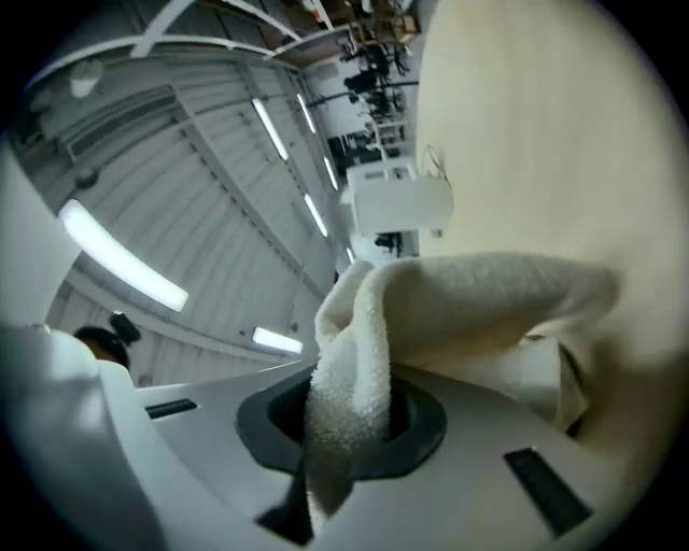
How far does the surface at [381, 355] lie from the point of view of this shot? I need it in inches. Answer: 2.7 in
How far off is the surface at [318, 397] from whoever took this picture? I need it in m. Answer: 0.065 m
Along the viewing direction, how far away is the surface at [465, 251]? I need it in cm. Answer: 27.5 cm
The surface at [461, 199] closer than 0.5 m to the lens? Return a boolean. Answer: true
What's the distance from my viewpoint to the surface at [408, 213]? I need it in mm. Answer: 355 mm
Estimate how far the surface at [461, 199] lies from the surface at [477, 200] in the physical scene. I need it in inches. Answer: 2.8 in
